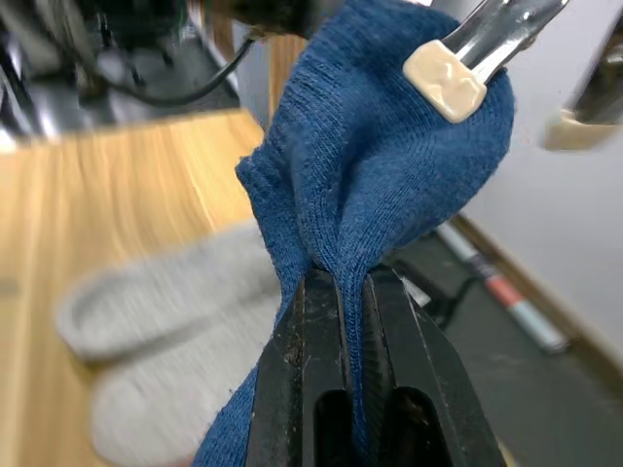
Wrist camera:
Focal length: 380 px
To get to the blue sock seen at [357, 169] in this view, which way must the cream-padded clip slide, left or right? Left
State whether the blue sock seen at [357, 169] lies to the right or left of the grey sock seen at [206, 284] as seen in the image. Right
Direction in the image for moving the grey sock seen at [206, 284] to the blue sock seen at [357, 169]? Answer up or down. Up
For the grey sock seen at [206, 284] to reach the blue sock seen at [357, 169], which depth direction relative to the camera is needed: farther or closer? Closer
Quick one: is the grey sock seen at [206, 284] closer to the lens than the cream-padded clip, or farther? Farther
